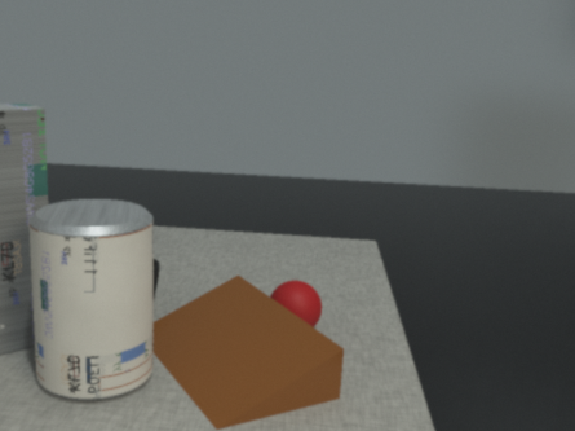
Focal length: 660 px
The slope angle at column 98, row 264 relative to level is 90 deg.
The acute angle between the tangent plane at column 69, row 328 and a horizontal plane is 90 deg.
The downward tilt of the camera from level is 15 deg.
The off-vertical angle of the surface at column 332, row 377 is 0 deg.
